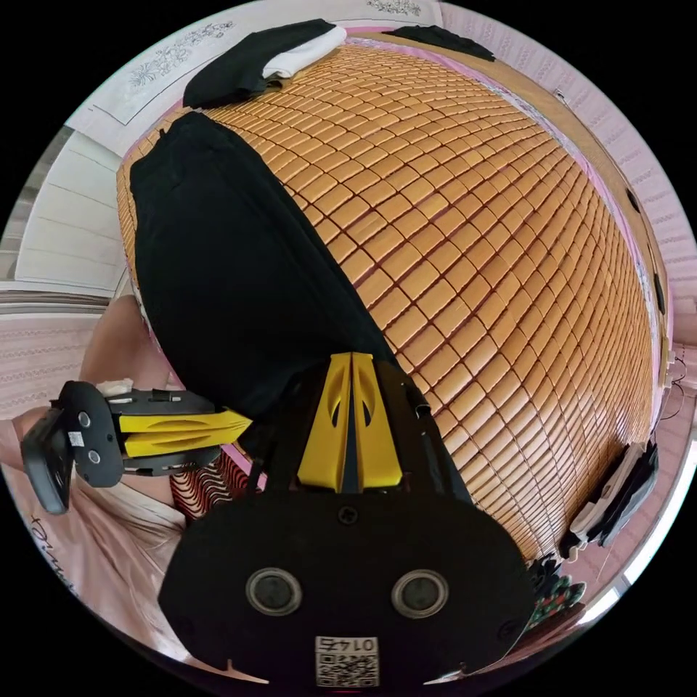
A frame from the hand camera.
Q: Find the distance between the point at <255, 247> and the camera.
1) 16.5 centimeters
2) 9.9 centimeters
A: 1
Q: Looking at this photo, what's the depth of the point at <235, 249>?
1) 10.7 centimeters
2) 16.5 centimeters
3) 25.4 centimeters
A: 2
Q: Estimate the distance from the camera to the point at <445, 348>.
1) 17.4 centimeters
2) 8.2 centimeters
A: 1
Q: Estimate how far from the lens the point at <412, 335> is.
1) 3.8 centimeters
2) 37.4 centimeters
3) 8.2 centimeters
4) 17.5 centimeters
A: 4
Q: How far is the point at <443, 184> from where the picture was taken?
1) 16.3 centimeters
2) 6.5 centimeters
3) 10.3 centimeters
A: 1
